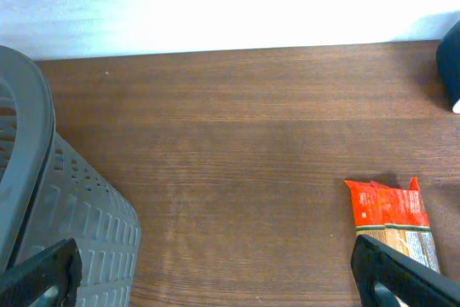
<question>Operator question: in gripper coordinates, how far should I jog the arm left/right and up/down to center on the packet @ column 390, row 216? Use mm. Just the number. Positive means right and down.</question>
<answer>(217, 149)</answer>
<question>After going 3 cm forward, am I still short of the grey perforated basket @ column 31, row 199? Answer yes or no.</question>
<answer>yes</answer>
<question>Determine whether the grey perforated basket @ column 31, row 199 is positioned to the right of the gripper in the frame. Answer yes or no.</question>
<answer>no</answer>
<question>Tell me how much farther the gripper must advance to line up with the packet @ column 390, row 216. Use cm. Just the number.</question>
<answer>20.6</answer>
